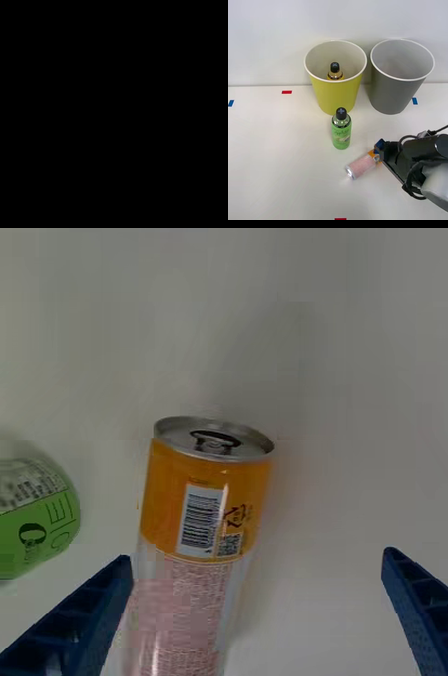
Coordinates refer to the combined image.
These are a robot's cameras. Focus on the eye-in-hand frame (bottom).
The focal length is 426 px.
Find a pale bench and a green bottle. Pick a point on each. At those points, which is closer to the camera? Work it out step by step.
Pale bench: at (358, 312), depth: about 17.6 cm
Green bottle: at (30, 518), depth: about 21.7 cm
Comparison: 17.6 < 21.7
Closer: pale bench
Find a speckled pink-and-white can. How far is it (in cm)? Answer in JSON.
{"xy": [195, 570], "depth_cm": 16.9}
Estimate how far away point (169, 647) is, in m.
0.18
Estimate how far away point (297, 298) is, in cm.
18.3
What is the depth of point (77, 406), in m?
0.24
